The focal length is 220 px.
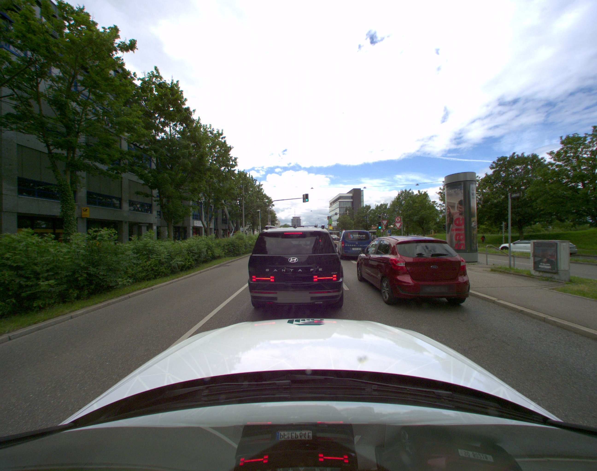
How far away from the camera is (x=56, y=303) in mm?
5167

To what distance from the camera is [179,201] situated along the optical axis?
18.5 meters

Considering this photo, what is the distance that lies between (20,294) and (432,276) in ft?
26.8

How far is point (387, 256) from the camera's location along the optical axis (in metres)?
5.17

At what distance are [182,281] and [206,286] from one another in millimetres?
1976

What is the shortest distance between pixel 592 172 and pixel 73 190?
4023 cm

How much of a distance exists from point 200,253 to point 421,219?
135ft

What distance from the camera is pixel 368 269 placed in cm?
625

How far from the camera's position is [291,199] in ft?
89.7

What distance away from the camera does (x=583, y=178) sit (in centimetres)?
2052

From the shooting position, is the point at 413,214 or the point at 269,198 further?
the point at 269,198

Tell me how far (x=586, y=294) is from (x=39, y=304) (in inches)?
474

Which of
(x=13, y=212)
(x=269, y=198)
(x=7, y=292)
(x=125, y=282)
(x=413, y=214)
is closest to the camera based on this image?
(x=7, y=292)

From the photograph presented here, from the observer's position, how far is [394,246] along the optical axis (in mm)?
4959

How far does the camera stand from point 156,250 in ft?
28.8

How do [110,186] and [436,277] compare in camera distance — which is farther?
[110,186]

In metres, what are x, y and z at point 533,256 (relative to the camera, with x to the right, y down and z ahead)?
(7.37, 0.70, 7.14)

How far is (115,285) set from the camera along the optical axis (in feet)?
22.1

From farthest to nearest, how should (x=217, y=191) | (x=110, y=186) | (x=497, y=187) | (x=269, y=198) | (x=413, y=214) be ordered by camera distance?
1. (x=269, y=198)
2. (x=413, y=214)
3. (x=497, y=187)
4. (x=217, y=191)
5. (x=110, y=186)

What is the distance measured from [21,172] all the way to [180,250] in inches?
438

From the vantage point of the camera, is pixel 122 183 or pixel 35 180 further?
pixel 122 183

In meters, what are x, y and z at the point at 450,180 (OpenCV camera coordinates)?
(8.19, -2.93, 12.38)

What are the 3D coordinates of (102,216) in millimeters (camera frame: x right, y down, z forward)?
(-15276, -1296, 17024)
